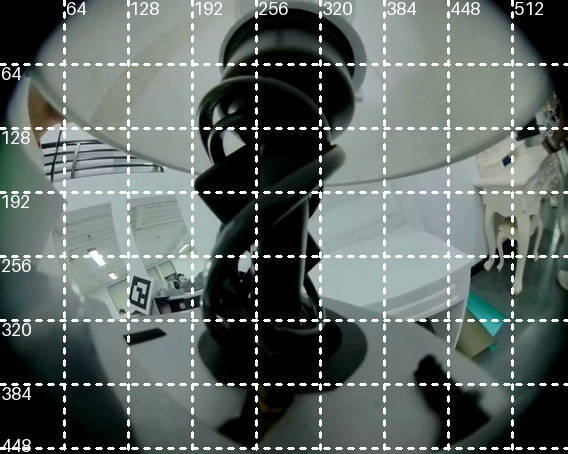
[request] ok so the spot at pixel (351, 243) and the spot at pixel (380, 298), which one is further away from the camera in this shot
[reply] The spot at pixel (351, 243).
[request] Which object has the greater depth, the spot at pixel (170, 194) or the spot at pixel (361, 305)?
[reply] The spot at pixel (170, 194).
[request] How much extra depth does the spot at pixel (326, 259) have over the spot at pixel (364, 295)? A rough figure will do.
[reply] 489mm.
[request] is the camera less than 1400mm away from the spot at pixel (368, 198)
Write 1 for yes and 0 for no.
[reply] 1
